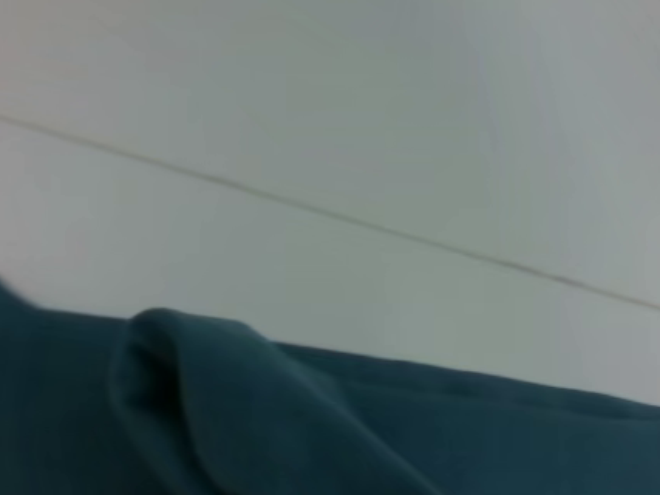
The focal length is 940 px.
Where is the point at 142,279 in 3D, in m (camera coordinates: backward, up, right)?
(-0.300, -0.010, -0.060)

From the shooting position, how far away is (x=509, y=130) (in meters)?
0.527

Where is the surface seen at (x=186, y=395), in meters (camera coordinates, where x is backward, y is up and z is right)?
(-0.252, -0.040, -0.039)

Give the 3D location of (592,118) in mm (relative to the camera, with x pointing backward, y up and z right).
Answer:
(-605, 81, 165)

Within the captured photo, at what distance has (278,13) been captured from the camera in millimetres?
476

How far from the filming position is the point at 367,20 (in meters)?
0.527

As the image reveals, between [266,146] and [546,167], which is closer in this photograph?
[266,146]

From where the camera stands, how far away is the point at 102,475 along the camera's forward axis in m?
0.239

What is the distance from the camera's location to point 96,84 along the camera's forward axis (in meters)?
0.355

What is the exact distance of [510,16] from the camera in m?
0.655

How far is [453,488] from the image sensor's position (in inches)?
12.00

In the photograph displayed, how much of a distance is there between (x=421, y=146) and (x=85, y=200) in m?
0.200

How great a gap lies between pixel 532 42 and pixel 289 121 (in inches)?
11.30

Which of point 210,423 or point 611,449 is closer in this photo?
point 210,423

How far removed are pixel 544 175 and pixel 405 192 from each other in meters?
0.120

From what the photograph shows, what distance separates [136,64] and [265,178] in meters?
0.071

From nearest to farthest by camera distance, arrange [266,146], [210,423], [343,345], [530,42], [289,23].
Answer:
[210,423]
[343,345]
[266,146]
[289,23]
[530,42]

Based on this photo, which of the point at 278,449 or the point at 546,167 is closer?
the point at 278,449

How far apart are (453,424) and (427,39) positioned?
11.54 inches

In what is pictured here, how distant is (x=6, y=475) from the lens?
0.226 metres

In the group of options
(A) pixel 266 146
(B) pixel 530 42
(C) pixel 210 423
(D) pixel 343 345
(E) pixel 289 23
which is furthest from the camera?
(B) pixel 530 42

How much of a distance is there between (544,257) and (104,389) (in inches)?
10.09

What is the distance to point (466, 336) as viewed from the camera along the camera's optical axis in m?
0.375
